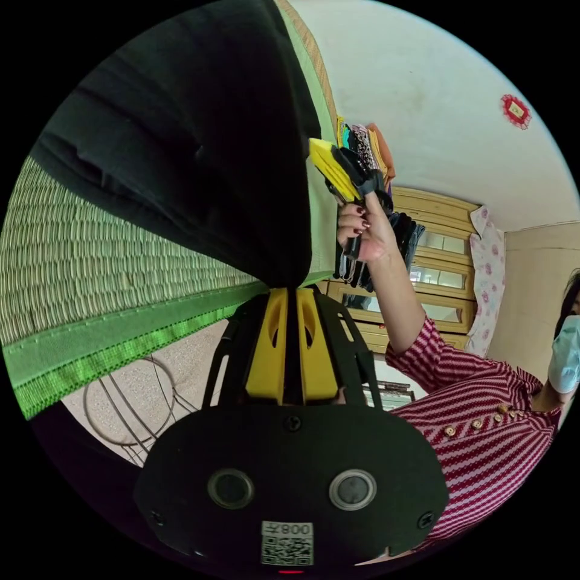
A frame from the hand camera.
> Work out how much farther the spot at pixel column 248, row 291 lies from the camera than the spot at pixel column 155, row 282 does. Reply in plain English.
Roughly 72 mm.
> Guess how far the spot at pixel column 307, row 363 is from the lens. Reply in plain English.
It's about 74 mm away.
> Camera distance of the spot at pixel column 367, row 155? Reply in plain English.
About 624 mm from the camera.
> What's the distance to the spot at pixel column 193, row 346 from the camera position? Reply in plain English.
Approximately 662 mm.
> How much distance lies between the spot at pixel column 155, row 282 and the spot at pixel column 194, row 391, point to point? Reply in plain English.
Looks like 853 mm.
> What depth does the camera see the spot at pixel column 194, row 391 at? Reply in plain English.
Close to 664 mm.
